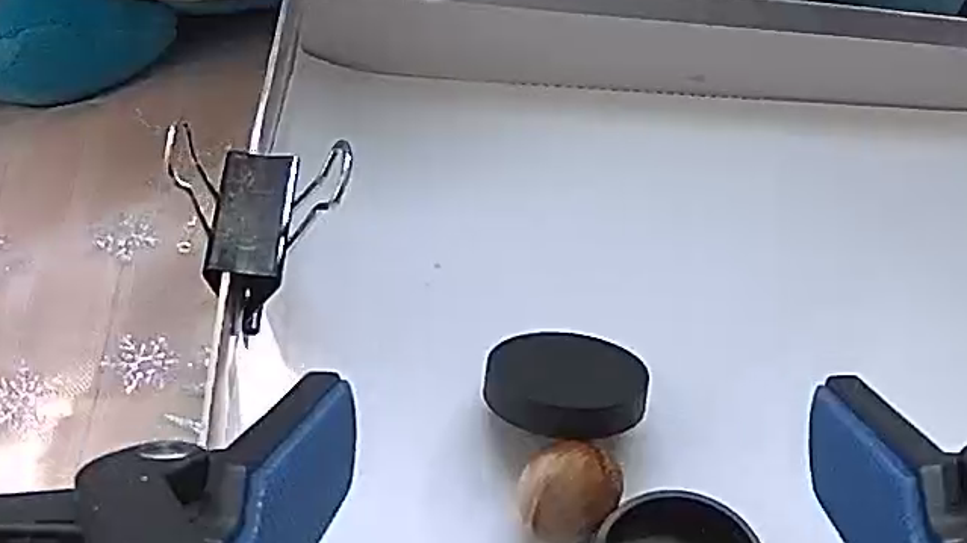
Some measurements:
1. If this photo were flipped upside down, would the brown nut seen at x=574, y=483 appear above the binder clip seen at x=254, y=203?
yes
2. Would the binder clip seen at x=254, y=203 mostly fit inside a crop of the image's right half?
no
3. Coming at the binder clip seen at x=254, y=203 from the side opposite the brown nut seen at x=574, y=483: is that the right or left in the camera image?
left
